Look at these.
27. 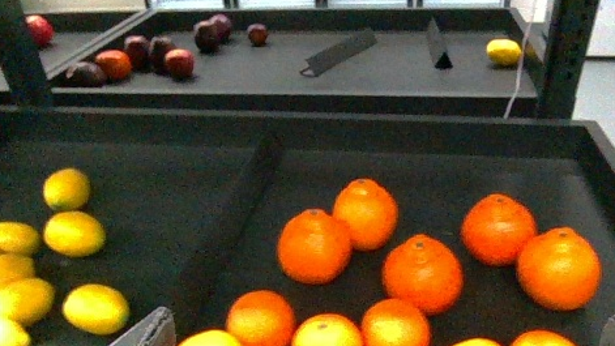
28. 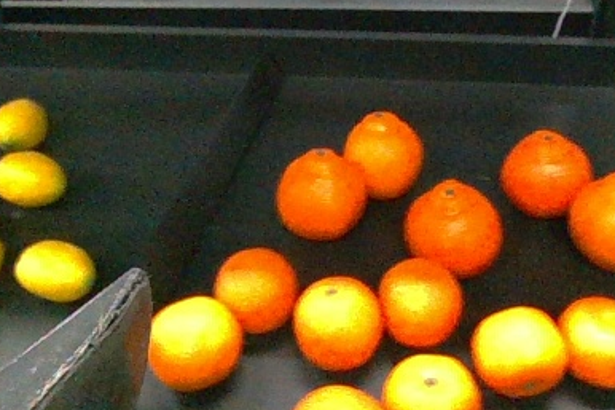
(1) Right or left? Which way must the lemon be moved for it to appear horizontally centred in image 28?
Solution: right
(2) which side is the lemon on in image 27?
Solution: left
